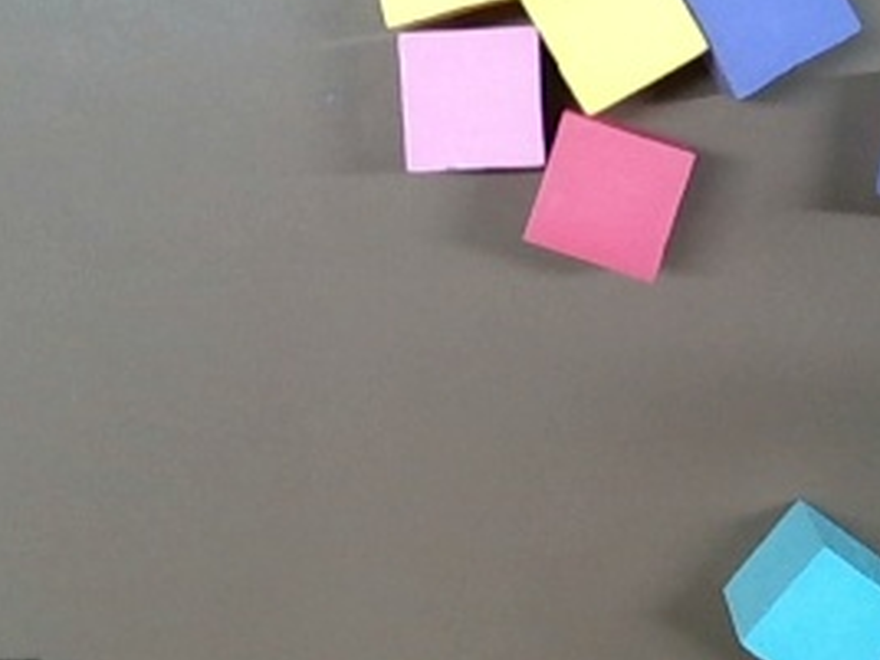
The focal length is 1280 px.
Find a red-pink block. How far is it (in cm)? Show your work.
Pixel: (612, 192)
Edge pixels: (542, 175), (674, 217)
Apparent size = √((674 - 542)² + (217 - 175)²) = 139 px
True size ≈ 6.0 cm
Depth = focal length · true size / apparent size = 1280 · 6.0 / 139 = 55.3 cm
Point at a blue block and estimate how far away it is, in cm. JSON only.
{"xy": [815, 605], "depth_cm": 58.0}
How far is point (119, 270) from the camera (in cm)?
62.6
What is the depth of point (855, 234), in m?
0.612
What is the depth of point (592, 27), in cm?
53.8
